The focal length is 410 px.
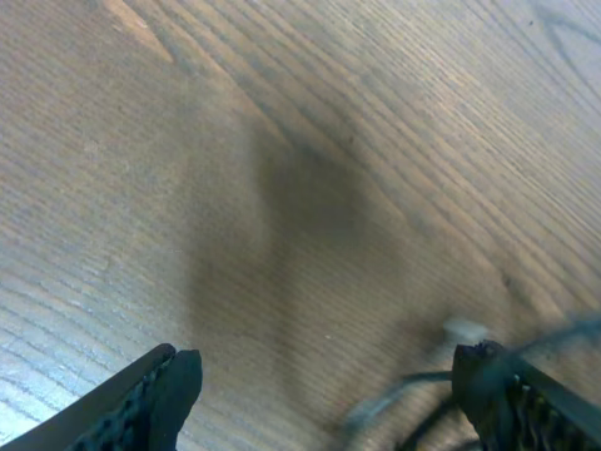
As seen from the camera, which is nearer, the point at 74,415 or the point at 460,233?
the point at 74,415

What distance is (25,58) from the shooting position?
0.202m

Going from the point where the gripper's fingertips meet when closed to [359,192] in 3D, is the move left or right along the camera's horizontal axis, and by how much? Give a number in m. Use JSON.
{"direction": "right", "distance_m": 0.031}

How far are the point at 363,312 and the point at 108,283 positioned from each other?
0.130 metres

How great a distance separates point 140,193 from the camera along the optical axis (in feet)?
0.669

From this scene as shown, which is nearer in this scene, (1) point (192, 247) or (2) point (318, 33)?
(1) point (192, 247)

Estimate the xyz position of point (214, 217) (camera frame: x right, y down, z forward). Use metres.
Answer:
(-0.044, -0.004, 0.212)

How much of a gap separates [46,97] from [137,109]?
0.040m

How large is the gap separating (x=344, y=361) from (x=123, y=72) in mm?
190

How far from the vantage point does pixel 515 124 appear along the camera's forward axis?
0.975 ft

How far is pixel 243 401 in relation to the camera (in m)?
0.197

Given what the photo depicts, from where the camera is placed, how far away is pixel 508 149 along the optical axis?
0.289m

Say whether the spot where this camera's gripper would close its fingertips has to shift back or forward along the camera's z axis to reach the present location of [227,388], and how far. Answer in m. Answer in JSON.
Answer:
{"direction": "forward", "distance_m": 0.101}

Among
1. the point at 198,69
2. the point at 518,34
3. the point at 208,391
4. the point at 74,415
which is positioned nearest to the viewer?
the point at 74,415

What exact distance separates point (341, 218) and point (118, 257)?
0.384 ft

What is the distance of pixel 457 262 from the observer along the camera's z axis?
254 millimetres

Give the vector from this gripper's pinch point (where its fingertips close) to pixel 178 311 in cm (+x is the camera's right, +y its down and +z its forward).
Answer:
(-6.3, 0.7, 10.2)

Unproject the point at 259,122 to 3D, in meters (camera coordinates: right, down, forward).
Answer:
(-0.023, -0.058, 0.232)

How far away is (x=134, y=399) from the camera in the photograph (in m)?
0.075

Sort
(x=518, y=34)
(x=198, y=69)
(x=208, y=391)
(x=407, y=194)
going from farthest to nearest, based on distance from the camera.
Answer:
(x=518, y=34), (x=407, y=194), (x=198, y=69), (x=208, y=391)

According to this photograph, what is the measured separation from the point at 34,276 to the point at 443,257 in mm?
217

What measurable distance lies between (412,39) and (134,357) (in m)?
0.263

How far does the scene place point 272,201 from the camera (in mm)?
224

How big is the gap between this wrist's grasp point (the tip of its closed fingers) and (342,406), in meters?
0.132

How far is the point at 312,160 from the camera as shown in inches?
9.33

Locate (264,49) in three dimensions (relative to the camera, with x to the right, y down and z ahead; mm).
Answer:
(-21, -105, 243)

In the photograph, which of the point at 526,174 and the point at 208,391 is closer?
the point at 208,391
